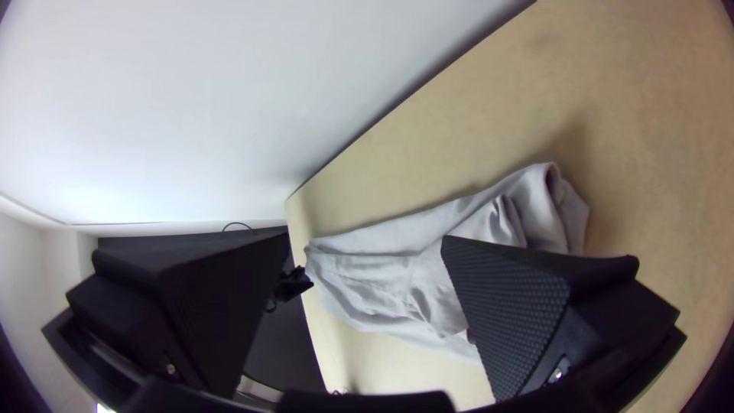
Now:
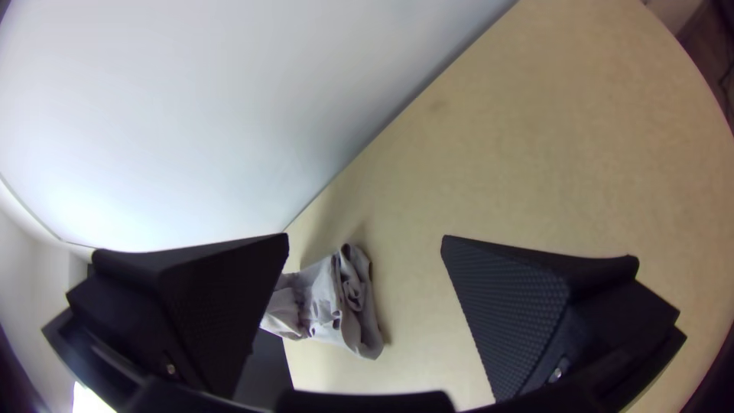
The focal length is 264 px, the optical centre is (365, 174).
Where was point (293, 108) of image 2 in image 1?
[310, 32]
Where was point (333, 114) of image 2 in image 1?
[374, 40]
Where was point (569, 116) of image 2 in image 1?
out of view
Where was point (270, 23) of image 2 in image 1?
out of view
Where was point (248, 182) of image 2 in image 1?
[251, 140]
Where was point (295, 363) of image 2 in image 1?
[318, 335]
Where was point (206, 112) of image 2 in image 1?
[173, 53]
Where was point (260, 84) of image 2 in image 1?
out of view
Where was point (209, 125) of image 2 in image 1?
[183, 71]
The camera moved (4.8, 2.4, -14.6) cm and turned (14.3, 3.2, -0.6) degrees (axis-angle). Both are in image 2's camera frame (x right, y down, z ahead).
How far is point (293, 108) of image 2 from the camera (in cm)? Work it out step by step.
In image 1: (310, 32)
Lens distortion: too large to triangulate
Depth ≈ 39.8 cm
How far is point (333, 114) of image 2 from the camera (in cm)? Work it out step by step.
In image 1: (374, 40)
Lens distortion: too large to triangulate
Depth ≈ 42.8 cm
